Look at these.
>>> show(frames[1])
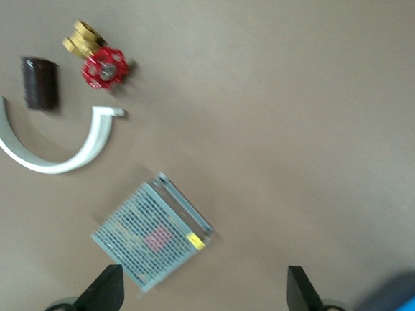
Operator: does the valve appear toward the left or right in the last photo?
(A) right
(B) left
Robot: (B) left
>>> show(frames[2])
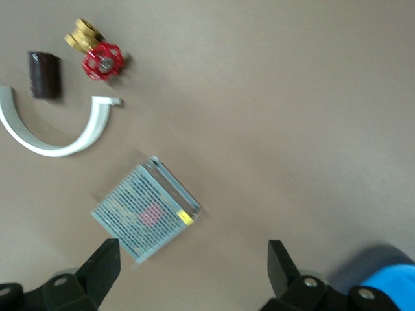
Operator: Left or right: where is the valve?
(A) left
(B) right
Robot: (A) left
